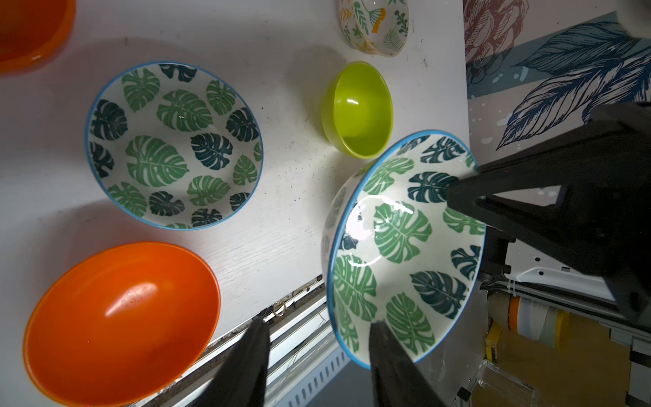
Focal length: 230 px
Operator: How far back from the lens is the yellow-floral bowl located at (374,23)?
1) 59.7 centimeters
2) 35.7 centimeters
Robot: 2) 35.7 centimeters
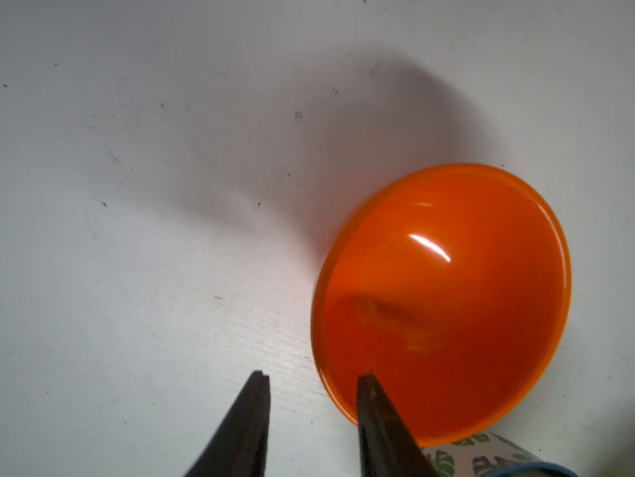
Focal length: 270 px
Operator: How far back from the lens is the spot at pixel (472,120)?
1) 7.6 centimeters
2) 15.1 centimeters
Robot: 2) 15.1 centimeters
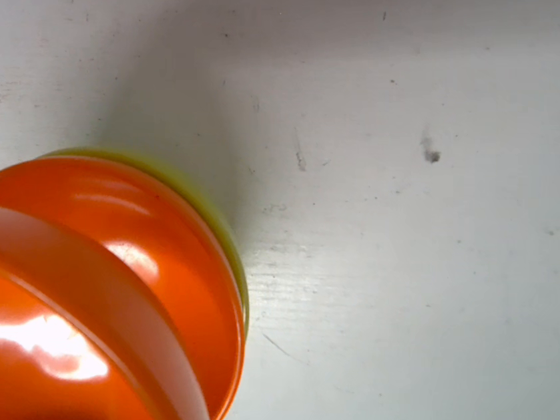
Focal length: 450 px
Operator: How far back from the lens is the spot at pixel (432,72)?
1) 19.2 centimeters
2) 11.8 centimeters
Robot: 1) 19.2 centimeters
